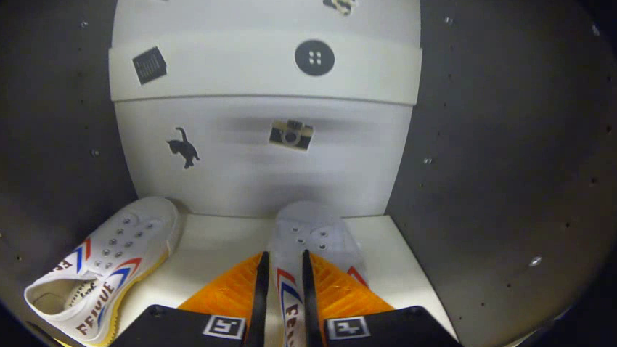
range the white back panel at pixel <265, 167> to the point at <321, 279> (mm)	161
range the point at <243, 246> to the dark square at pixel <149, 65> (mm)	235
range the round button at pixel <314, 57> to the pale bottom shelf at pixel <214, 247> (mm)	235
range the dark side wall at pixel <490, 145> to the cat at pixel <183, 147> (mm)	280
